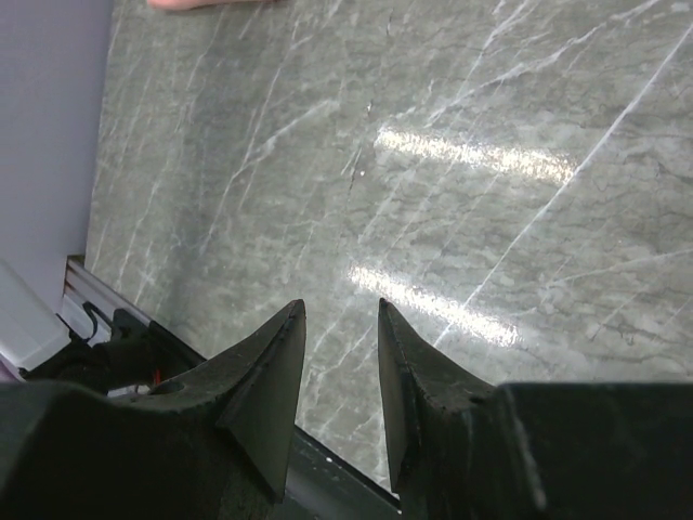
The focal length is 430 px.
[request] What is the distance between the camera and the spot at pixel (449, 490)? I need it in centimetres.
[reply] The spot at pixel (449, 490) is at a depth of 5.4 cm.
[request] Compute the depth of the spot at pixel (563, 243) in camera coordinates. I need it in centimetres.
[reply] In this image, the depth of the spot at pixel (563, 243) is roughly 27.7 cm.
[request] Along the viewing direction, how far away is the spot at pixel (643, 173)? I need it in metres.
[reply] The z-distance from the camera to the spot at pixel (643, 173) is 0.251 m.
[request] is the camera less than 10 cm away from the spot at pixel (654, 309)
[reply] No
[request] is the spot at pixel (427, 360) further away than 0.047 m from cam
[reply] Yes
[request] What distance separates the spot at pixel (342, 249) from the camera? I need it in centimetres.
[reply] Along the camera's viewing axis, the spot at pixel (342, 249) is 38.3 cm out.
